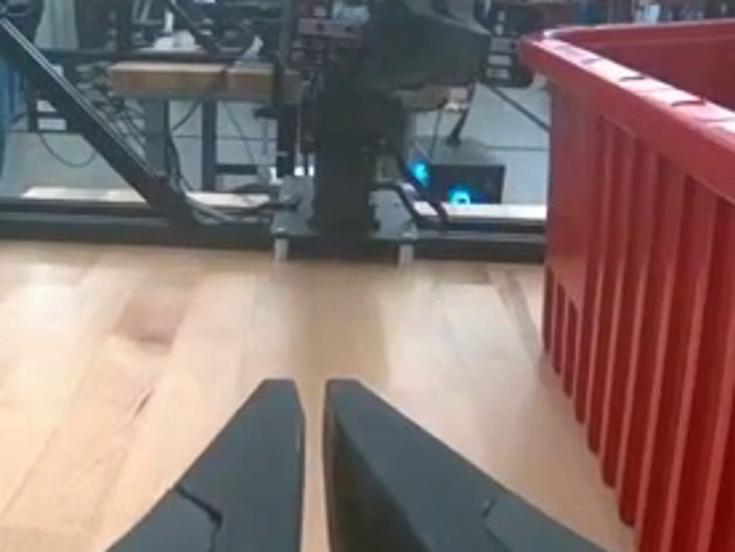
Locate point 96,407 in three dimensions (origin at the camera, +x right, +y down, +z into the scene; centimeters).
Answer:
(-16.0, 7.7, 48.3)

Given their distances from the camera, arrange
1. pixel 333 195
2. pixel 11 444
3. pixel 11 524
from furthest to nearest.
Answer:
pixel 333 195 → pixel 11 444 → pixel 11 524

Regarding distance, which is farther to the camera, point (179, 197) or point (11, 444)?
point (179, 197)

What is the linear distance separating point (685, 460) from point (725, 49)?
0.35 meters

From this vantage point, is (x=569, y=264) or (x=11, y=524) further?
(x=569, y=264)

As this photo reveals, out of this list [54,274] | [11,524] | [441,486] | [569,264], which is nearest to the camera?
[441,486]

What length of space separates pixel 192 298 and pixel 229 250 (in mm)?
122

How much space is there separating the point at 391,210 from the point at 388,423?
2.372ft

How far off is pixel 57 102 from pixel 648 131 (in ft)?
1.80

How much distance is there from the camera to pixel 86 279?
0.67 meters

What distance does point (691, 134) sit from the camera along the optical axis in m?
0.27

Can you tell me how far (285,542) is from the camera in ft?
0.21

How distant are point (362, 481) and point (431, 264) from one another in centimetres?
68.2

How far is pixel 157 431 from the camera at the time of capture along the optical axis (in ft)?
1.52

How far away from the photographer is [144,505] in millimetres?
398

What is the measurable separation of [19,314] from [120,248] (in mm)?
168

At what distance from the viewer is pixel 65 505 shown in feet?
1.28

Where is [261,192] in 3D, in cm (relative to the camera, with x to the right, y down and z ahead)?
(-12.1, -9.3, 94.6)

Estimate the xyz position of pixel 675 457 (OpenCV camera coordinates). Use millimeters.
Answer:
(115, 69, 345)

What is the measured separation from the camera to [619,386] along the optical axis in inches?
16.89

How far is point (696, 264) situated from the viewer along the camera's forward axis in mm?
317

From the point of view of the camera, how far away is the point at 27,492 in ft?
1.31
